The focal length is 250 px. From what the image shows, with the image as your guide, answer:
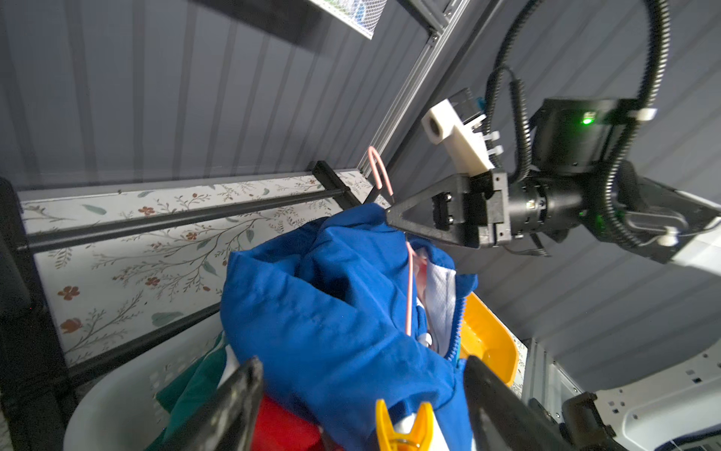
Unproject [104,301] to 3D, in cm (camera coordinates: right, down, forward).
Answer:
(-30.5, 8.5, 30.0)

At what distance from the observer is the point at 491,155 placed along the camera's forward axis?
10.44 inches

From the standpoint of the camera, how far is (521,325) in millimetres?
734

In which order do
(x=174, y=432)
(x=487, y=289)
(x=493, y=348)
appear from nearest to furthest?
(x=174, y=432)
(x=493, y=348)
(x=487, y=289)

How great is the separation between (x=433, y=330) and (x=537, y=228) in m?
0.15

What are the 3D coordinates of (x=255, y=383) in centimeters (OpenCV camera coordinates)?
(-3.7, 5.2, 8.9)

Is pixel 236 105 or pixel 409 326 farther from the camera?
pixel 236 105

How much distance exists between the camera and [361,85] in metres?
0.66

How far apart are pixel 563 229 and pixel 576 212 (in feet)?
0.07

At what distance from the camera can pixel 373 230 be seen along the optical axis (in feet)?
0.85

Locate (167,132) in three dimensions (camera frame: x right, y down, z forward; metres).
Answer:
(-0.326, -0.147, 0.426)

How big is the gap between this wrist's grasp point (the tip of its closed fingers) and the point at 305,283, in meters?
0.10

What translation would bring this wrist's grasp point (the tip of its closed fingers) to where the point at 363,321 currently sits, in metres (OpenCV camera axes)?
(0.002, 0.010, 0.076)

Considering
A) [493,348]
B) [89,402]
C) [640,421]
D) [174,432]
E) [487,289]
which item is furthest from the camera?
[487,289]

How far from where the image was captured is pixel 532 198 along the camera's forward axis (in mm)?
249

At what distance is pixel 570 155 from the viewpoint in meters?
0.23

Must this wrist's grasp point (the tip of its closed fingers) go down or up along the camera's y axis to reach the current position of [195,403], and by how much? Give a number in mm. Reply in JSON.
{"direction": "down", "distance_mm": 74}

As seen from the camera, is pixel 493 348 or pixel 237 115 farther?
pixel 493 348

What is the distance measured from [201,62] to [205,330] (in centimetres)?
37.4

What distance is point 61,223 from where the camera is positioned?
33.1 cm

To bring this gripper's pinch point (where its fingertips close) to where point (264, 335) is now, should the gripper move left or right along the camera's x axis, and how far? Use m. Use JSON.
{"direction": "left", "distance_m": 0.064}

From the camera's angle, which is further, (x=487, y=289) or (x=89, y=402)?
(x=487, y=289)

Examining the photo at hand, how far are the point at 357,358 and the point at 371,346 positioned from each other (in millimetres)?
11

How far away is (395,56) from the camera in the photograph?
66.9 cm

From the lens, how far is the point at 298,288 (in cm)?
18.3

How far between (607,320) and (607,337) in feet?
0.14

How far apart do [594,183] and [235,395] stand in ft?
1.04
